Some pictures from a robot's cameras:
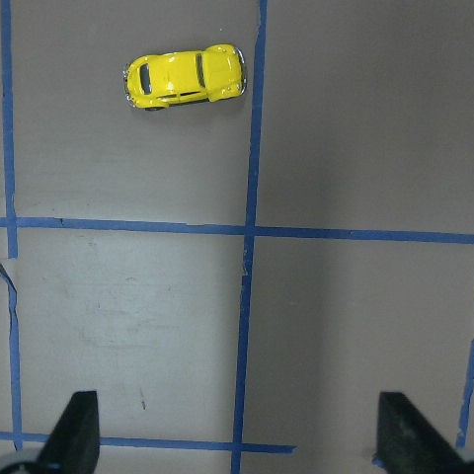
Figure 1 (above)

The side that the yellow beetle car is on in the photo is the left.
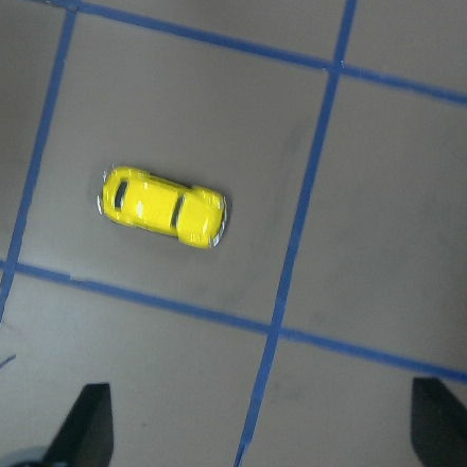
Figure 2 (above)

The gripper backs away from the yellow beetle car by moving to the right.
